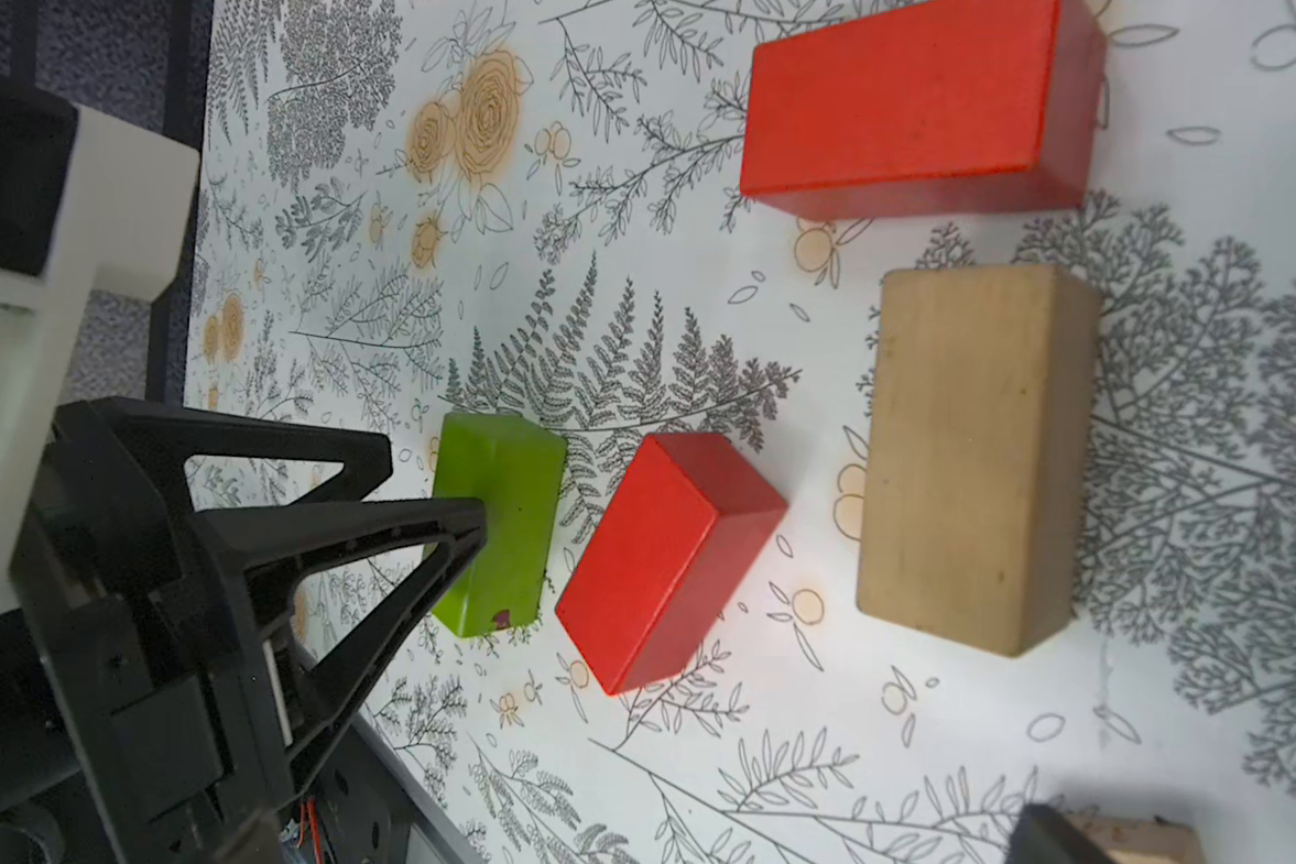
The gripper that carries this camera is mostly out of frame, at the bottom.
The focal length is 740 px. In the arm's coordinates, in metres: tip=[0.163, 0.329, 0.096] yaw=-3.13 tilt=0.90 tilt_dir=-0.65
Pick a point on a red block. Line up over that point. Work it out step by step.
Red block: at (915, 110)
Where the gripper would land: (929, 697)
Offset right in the picture ≈ 0.011 m
Offset up in the picture ≈ 0.104 m
Picture right, in the arm's axes = (cos(yaw), sin(yaw)) = (cos(-3.13), sin(-3.13)) = (-1.000, -0.012)
Picture up, in the arm's axes = (-sin(yaw), cos(yaw)) = (0.012, -1.000)
Move = offset right * picture right + offset up * picture up = 0.011 * (-1.000, -0.012) + 0.104 * (0.012, -1.000) = (-0.010, -0.104) m
New position = tip + move = (0.163, 0.329) + (-0.010, -0.104) = (0.153, 0.225) m
Length of the move = sqrt((-0.010)^2 + (-0.104)^2) = 0.104 m
Lined up to begin with (within 0.02 m)? 0.104 >= 0.02, so no
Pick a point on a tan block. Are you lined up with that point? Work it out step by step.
Tan block: at (989, 335)
Where the gripper would land: (929, 697)
Offset right in the picture ≈ 0.023 m
Offset up in the picture ≈ 0.066 m
Picture right, in the arm's axes = (cos(yaw), sin(yaw)) = (cos(-3.13), sin(-3.13)) = (-1.000, -0.012)
Picture up, in the arm's axes = (-sin(yaw), cos(yaw)) = (0.012, -1.000)
Move = offset right * picture right + offset up * picture up = 0.023 * (-1.000, -0.012) + 0.066 * (0.012, -1.000) = (-0.022, -0.066) m
New position = tip + move = (0.163, 0.329) + (-0.022, -0.066) = (0.141, 0.263) m
Length of the move = sqrt((-0.022)^2 + (-0.066)^2) = 0.070 m
Lined up (within 0.02 m)? 0.070 >= 0.02, so no
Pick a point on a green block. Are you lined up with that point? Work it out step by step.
Green block: at (504, 459)
Where the gripper would land: (929, 697)
Offset right in the picture ≈ -0.116 m
Offset up in the picture ≈ 0.045 m
Picture right, in the arm's axes = (cos(yaw), sin(yaw)) = (cos(-3.13), sin(-3.13)) = (-1.000, -0.012)
Picture up, in the arm's axes = (-sin(yaw), cos(yaw)) = (0.012, -1.000)
Move = offset right * picture right + offset up * picture up = -0.116 * (-1.000, -0.012) + 0.045 * (0.012, -1.000) = (0.117, -0.044) m
New position = tip + move = (0.163, 0.329) + (0.117, -0.044) = (0.280, 0.285) m
Length of the move = sqrt(0.117^2 + (-0.044)^2) = 0.125 m
Lined up (within 0.02 m)? 0.125 >= 0.02, so no
